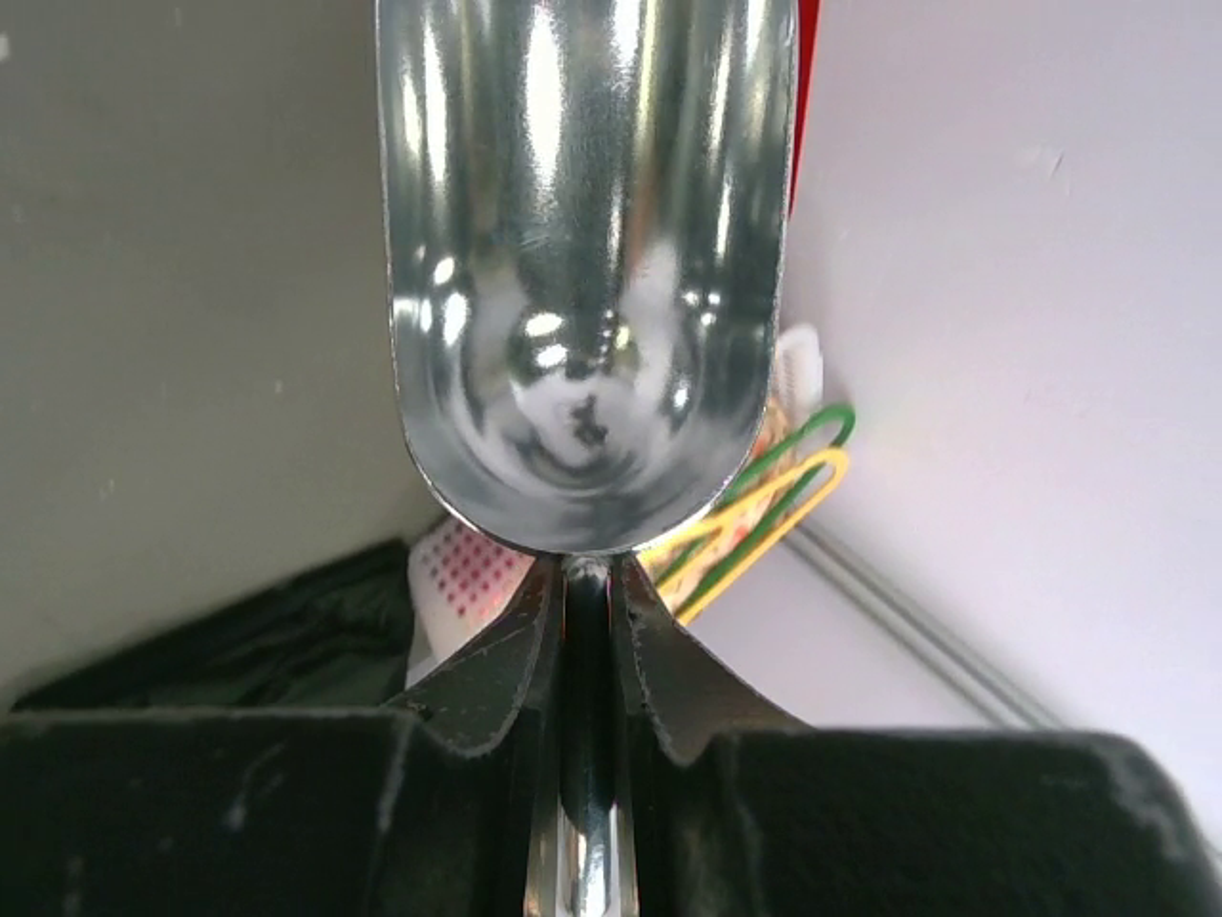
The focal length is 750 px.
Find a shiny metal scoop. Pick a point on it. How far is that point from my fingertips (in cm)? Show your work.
Where the fingertips would meet: at (592, 566), depth ≈ 14.9 cm
Shiny metal scoop: at (587, 151), depth ≈ 11.5 cm
Ahead = object depth - fingertip depth = 11.5 - 14.9 = -3.4 cm
Right of the fingertips ≈ 0.0 cm
Down from the fingertips ≈ -6.9 cm
Distance = √(ahead² + right² + down²) = √((-3.4)² + 0.0² + (-6.9)²) = 7.7 cm
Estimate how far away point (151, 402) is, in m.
0.323
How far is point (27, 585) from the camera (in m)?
0.337
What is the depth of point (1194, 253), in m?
0.368
